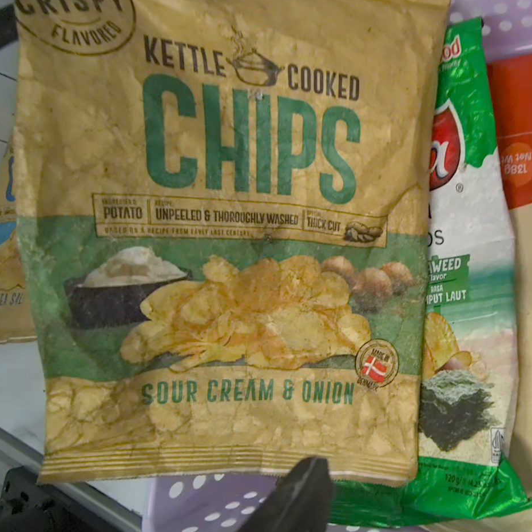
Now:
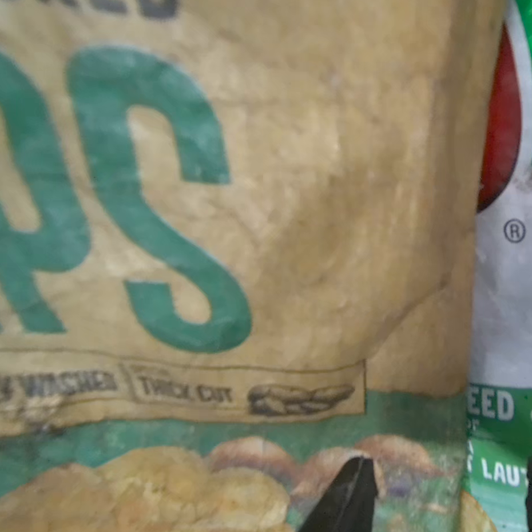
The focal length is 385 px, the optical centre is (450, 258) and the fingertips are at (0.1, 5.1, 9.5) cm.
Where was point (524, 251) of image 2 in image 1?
[462, 194]
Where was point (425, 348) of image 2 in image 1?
[409, 211]
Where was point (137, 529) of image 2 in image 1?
[286, 298]
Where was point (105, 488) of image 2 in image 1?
[279, 273]
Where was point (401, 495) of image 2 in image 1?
[399, 295]
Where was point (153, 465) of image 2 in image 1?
[299, 265]
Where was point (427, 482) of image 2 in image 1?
[410, 288]
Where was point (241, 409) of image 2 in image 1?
[341, 235]
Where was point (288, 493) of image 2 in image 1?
[350, 289]
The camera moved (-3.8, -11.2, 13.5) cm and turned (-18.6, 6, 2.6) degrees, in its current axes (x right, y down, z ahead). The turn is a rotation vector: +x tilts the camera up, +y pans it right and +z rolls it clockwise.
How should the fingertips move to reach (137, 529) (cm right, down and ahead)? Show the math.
Same point in image 1: (286, 298)
Lens distortion: small
Without the rotation = (286, 298) rotated by (18.6, -6, -2.6) degrees = (232, 179)
Parallax in y = 179 - 529 = -350 px
Pixels from centre = 179 - 258 = -79 px
Depth = (focal length × move down - pixels from centre × move ahead) / parallax = (385 × (-11.2) - (-79) × 13.5) / (-350) = (-4312 - (-1066.5)) / (-350) = -3245.5 / (-350) = 9.3 cm
Right of the camera ≈ -7.6 cm
Down from the camera ≈ 6.1 cm
From the fingertips = (right, down, depth) - fingertips = (-7.6, 6.1, 9.3) - (0.1, 5.1, 9.5) = (-7.7, 1.0, -0.2) cm
Between the fingers? no
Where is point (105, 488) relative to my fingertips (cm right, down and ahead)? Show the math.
Same point in image 1: (279, 273)
Lens distortion: small
Without the rotation = (279, 273) rotated by (18.6, -6, -2.6) degrees = (218, 152)
Parallax in y = 152 - 488 = -336 px
Pixels from centre = 152 - 258 = -106 px
Depth = (focal length × move down - pixels from centre × move ahead) / parallax = (385 × (-11.2) - (-106) × 13.5) / (-336) = (-4312 - (-1431)) / (-336) = -2881 / (-336) = 8.6 cm
Right of the camera ≈ -7.7 cm
Down from the camera ≈ 4.8 cm
From the fingertips = (right, down, depth) - fingertips = (-7.7, 4.8, 8.6) - (0.1, 5.1, 9.5) = (-7.8, -0.3, -0.9) cm
Between the fingers? no
